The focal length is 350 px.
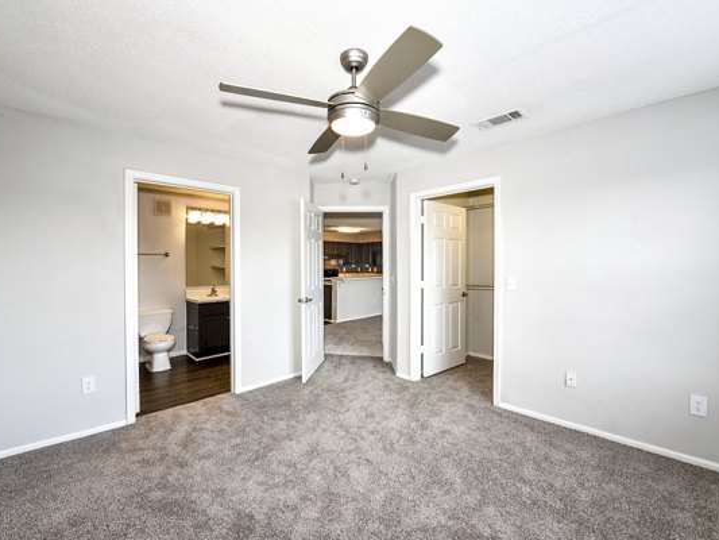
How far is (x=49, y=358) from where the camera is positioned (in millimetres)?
2374

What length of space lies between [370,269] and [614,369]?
310 inches

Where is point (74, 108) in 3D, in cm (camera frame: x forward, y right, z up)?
(226, -193, 109)

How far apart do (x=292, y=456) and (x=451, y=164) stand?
2.90 metres

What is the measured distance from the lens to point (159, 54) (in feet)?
5.65

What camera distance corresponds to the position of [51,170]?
2378mm

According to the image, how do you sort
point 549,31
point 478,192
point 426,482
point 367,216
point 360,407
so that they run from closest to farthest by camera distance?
point 549,31 → point 426,482 → point 360,407 → point 478,192 → point 367,216

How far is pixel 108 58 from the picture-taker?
5.72 feet

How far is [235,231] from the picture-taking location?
3.37 m

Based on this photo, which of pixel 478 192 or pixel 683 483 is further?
pixel 478 192

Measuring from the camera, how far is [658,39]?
172cm

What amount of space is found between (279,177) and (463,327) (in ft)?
9.39

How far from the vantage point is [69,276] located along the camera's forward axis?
8.03 feet

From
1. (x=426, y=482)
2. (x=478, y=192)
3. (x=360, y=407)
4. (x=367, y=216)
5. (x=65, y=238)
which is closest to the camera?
(x=426, y=482)

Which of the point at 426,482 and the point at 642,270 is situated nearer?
the point at 426,482

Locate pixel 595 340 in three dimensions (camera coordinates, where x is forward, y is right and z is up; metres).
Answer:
(2.67, 1.75, -0.53)

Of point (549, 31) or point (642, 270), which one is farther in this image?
point (642, 270)

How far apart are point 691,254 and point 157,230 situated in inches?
207

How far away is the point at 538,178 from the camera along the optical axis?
9.52ft

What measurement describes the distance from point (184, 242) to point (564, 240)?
448 cm

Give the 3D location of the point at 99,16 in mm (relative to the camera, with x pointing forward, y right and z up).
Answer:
(1455, -1131, 1097)

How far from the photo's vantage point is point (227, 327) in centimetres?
469

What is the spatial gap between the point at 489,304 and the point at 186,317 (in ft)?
13.6
